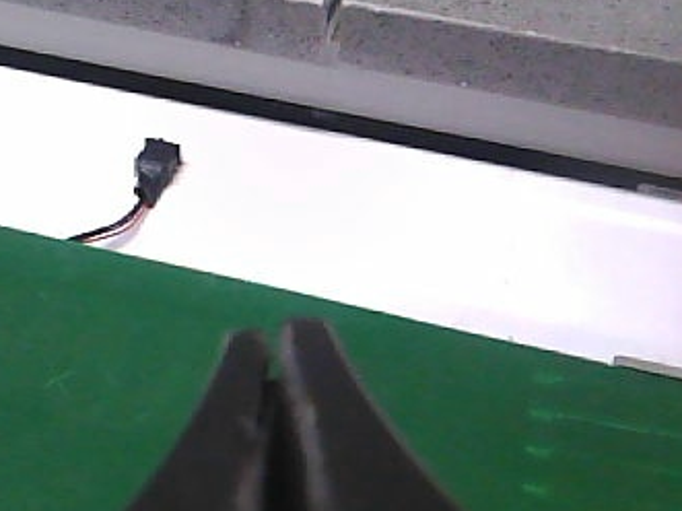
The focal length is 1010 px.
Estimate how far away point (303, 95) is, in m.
0.583
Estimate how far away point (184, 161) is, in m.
0.564
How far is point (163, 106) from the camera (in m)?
0.599
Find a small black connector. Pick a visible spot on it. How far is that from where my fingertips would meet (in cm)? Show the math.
Where the fingertips would meet: at (293, 407), depth: about 11.7 cm
Small black connector: at (161, 157), depth: about 54.6 cm
Ahead = object depth - fingertip depth = 54.6 - 11.7 = 42.9 cm
Right of the fingertips: about -6.0 cm
Down from the fingertips: about -1.7 cm
Distance = sqrt(ahead^2 + right^2 + down^2) = sqrt(42.9^2 + (-6.0)^2 + (-1.7)^2) = 43.4 cm
